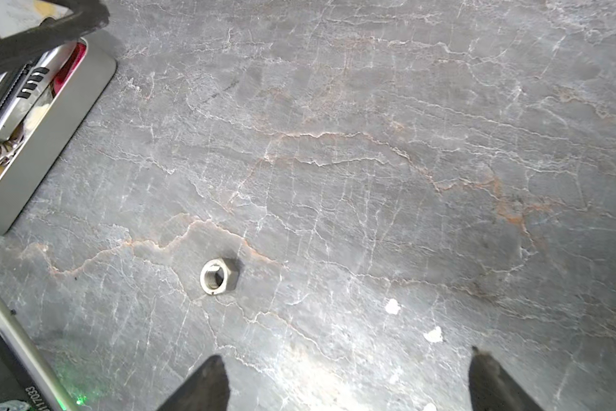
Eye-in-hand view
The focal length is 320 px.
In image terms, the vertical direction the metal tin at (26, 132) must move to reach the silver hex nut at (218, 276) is down.
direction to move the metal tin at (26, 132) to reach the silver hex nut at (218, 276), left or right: right
